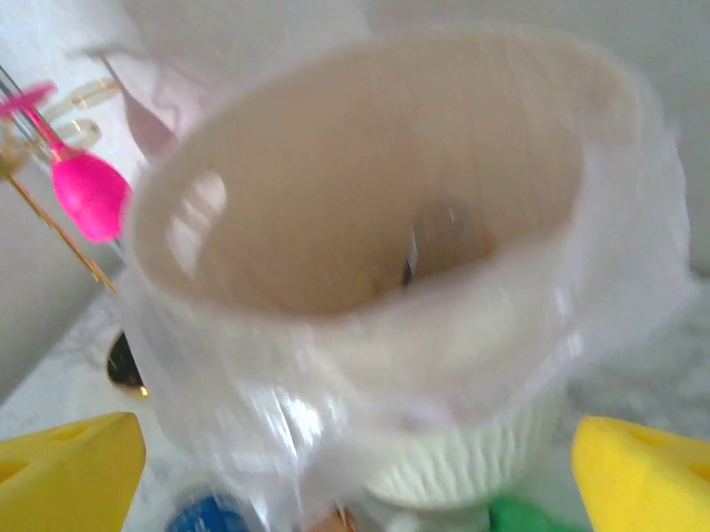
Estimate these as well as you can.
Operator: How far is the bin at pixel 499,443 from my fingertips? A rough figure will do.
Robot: 19 cm.
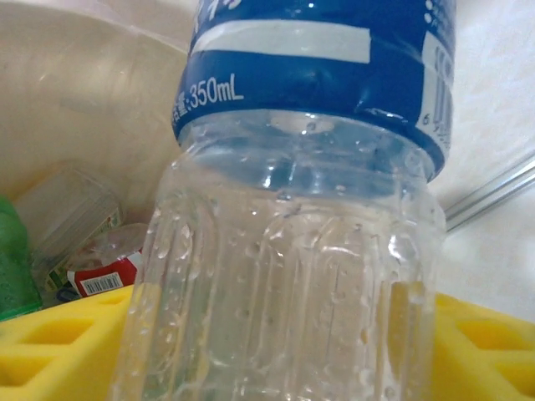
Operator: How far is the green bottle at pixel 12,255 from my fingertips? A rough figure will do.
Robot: 17 cm.
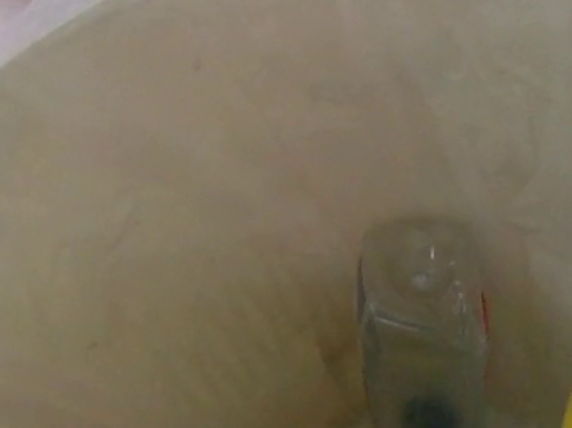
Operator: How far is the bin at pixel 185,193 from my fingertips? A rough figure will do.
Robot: 16 cm.
